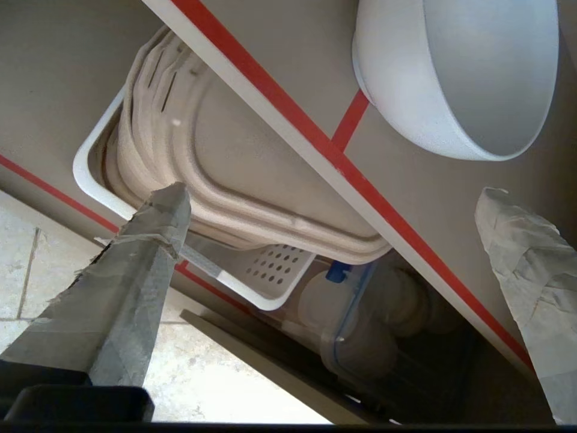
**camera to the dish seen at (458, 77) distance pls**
19.8 centimeters

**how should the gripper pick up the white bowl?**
pinch it by the rim

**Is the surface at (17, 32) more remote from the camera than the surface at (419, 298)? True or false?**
False

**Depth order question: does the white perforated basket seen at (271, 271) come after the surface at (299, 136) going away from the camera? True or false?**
True

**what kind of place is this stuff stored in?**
It's on the shelves of a cabinet or shelving unit, with a tiled floor outside.

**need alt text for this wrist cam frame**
Taped gripper fingers reach toward shelves holding a white bowl, a basket of beige trays or lids, and a clear container.

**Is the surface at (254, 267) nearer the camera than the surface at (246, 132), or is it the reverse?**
The surface at (246, 132)

